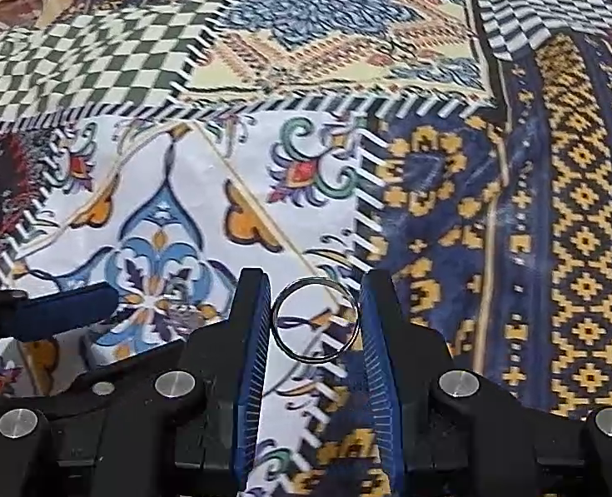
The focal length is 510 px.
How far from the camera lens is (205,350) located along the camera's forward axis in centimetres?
9.4

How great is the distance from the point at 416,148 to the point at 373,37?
9.9 centimetres

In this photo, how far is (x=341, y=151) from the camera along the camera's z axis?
0.237m

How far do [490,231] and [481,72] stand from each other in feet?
0.396

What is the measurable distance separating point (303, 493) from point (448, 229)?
0.374ft

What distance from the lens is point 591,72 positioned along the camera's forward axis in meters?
0.208

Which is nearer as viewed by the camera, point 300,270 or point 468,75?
point 300,270

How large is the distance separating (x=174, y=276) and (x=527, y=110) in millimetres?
182

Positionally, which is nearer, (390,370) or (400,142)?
(390,370)

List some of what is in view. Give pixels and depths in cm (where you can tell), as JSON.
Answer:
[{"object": "bedspread", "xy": [574, 193], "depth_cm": 17.3}, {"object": "plain silver ring", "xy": [313, 353]}]

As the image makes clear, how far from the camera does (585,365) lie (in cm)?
13.8

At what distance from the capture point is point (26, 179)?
0.985ft

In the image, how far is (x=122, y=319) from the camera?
0.783 feet

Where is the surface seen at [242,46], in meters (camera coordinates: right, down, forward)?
(-0.038, -0.120, 0.289)

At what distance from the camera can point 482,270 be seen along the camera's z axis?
172mm

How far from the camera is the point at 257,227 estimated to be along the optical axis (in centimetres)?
24.0

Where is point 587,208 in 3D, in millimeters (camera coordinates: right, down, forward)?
(103, -11, 169)

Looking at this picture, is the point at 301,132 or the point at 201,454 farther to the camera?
the point at 301,132
